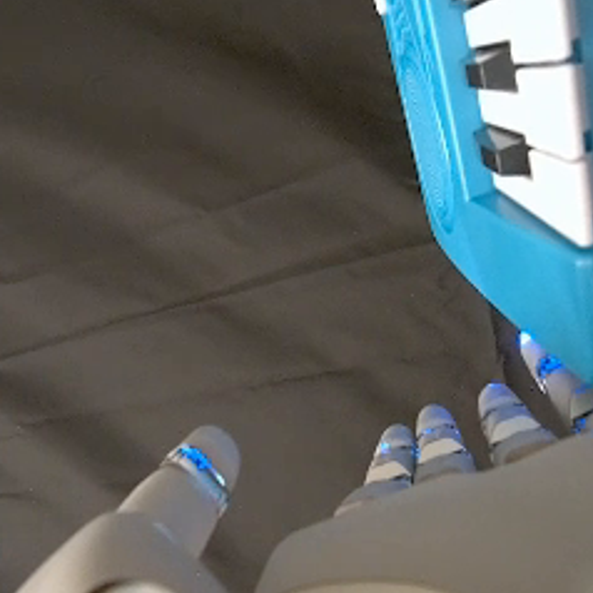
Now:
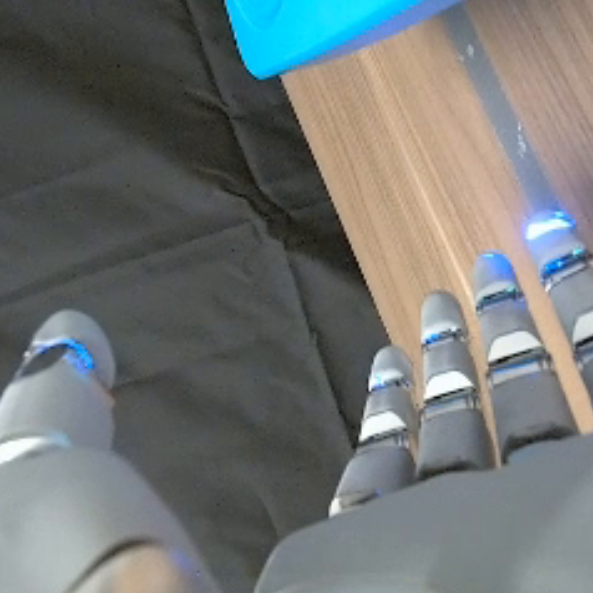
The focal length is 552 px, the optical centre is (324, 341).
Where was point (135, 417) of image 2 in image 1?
[324, 402]
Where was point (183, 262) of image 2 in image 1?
[383, 271]
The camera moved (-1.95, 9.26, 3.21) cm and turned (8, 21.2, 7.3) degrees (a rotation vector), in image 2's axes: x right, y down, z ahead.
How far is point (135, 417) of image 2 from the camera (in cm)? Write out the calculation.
In image 1: (324, 402)
Lens distortion: small, but non-square pixels can throw off triangulation
Depth by eye ≈ 52.9 cm
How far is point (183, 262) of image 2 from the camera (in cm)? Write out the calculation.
In image 1: (383, 271)
Lens distortion: small, but non-square pixels can throw off triangulation
Depth by eye ≈ 55.2 cm
